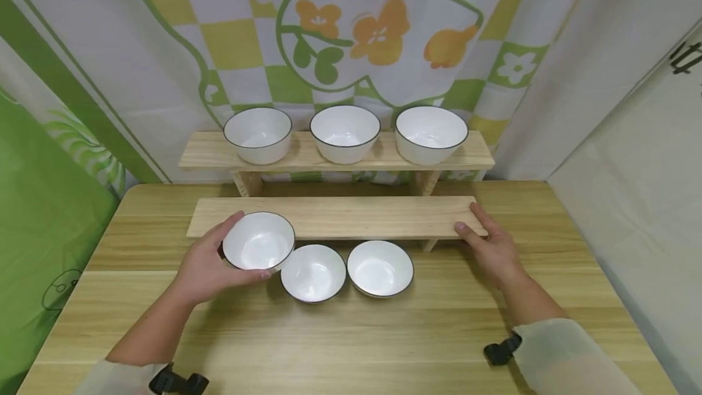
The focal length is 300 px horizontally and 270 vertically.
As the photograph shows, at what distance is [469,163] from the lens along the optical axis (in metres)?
0.528

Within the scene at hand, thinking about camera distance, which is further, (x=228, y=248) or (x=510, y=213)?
(x=510, y=213)

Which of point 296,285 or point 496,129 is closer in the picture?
point 296,285

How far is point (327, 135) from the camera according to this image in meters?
0.514

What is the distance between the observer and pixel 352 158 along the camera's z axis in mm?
510

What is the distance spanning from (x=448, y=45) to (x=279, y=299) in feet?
1.722

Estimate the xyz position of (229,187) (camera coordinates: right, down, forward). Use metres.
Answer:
(-0.297, -0.028, 0.705)

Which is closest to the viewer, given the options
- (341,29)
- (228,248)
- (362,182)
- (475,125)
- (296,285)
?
(341,29)

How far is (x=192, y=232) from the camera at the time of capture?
0.534 meters

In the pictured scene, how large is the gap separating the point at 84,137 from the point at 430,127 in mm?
683

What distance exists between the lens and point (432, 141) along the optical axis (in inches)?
20.67

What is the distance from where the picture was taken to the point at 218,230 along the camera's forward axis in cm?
42.9

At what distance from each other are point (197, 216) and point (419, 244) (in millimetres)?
450

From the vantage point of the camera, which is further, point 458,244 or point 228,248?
point 458,244

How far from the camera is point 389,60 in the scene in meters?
0.455

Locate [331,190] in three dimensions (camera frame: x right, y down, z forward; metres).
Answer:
(-0.047, -0.017, 0.695)

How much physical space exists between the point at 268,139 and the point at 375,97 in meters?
0.203

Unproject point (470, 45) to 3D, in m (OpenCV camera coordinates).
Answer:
(0.164, -0.233, 0.426)

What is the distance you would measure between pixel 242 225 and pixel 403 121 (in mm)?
339

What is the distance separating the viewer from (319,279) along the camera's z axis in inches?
21.31

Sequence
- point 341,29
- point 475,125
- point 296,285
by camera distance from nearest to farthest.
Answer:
point 341,29
point 296,285
point 475,125

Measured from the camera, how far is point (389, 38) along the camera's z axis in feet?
1.424

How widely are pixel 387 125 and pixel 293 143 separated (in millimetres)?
177
